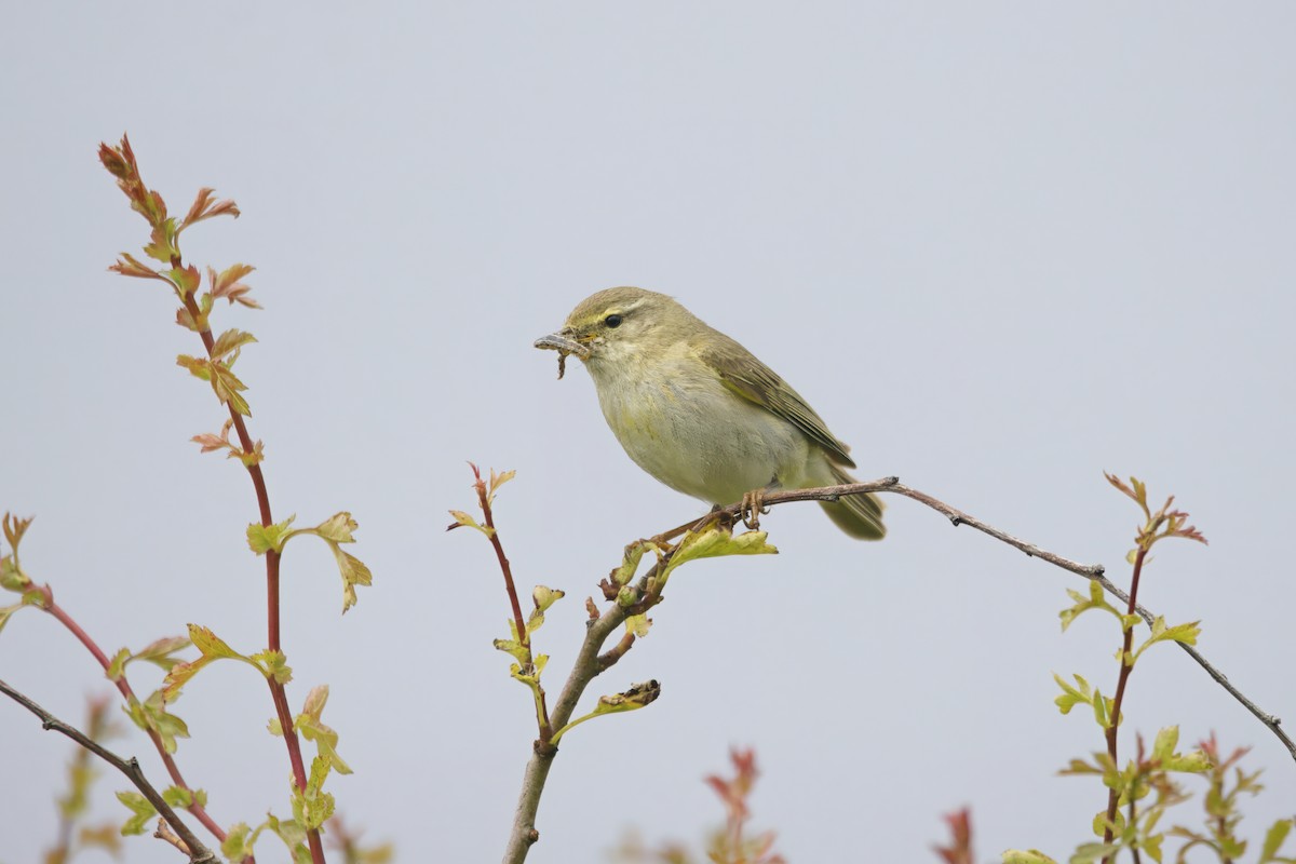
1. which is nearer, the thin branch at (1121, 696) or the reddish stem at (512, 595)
the thin branch
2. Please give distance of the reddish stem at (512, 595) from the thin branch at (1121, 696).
approximately 18.4 centimetres
